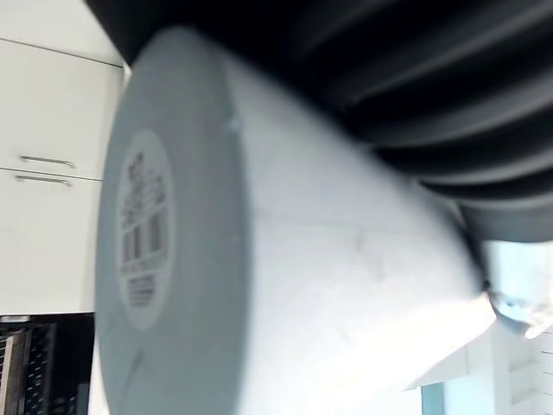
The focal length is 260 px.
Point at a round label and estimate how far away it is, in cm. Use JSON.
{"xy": [144, 233], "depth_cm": 6.8}
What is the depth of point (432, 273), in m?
0.07
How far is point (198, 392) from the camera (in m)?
0.05
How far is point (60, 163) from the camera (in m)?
0.82
